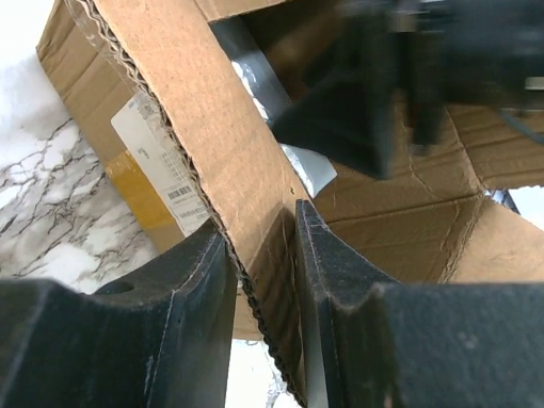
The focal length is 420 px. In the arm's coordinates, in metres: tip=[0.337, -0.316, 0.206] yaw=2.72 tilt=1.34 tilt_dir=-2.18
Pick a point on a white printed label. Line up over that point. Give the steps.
White printed label: pixel (137, 123)
Where the gripper would land: (267, 210)
Offset right in the picture ~ -0.017 m
Offset up in the picture ~ 0.072 m
Picture right, in the arm's axes = (cos(yaw), sin(yaw)) = (cos(2.72), sin(2.72)) = (-0.912, 0.409)
Picture up, in the arm's axes = (-sin(yaw), cos(yaw)) = (-0.409, -0.912)
Move = offset right * picture right + offset up * picture up = -0.017 * (-0.912, 0.409) + 0.072 * (-0.409, -0.912) = (-0.014, -0.073) m
New position = tip + move = (0.337, -0.316) + (-0.014, -0.073) = (0.323, -0.389) m
Distance to move = sqrt((-0.014)**2 + (-0.073)**2) = 0.074 m
Already lined up (within 0.02 m)? 0.074 >= 0.02, so no
